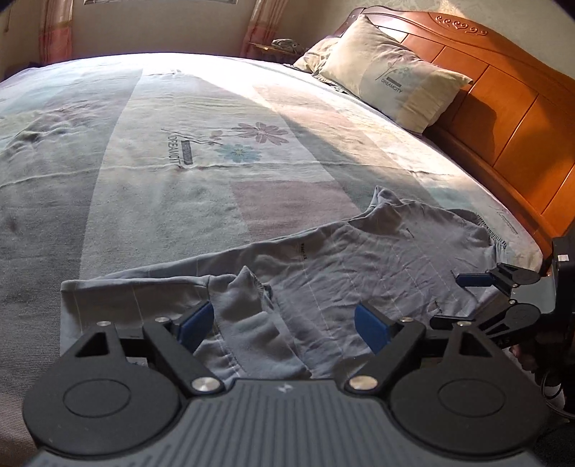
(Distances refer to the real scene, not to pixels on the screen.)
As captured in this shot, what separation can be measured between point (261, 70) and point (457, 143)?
891 millimetres

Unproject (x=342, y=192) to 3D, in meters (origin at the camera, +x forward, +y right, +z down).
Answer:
(0.391, 0.086, -0.075)

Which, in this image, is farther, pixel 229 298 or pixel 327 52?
pixel 327 52

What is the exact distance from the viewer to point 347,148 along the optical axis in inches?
21.02

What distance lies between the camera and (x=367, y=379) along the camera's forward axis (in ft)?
0.205

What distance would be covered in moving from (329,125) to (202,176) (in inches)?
16.43

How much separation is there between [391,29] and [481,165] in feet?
3.235

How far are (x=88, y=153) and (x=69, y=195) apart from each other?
10.0cm

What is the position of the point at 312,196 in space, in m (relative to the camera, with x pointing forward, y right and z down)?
(0.360, 0.037, -0.063)

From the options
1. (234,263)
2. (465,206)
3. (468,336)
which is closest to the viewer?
(468,336)

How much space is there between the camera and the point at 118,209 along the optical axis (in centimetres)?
24.2

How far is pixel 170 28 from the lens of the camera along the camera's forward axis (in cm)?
159.9

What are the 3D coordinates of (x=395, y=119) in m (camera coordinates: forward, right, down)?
(0.909, 0.434, -0.482)

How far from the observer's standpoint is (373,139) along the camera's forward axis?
2.116 ft

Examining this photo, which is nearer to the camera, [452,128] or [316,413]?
[316,413]

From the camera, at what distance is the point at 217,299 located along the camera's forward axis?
19.1 cm

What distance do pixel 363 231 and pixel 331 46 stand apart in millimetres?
1526

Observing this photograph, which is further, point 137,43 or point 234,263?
point 137,43

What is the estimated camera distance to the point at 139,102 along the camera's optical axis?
1.484 ft

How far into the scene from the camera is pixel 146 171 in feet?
0.984

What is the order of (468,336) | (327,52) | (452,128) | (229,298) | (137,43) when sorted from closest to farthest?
(468,336)
(229,298)
(452,128)
(327,52)
(137,43)

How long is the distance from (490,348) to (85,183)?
1.235ft

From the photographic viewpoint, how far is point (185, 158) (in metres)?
0.348
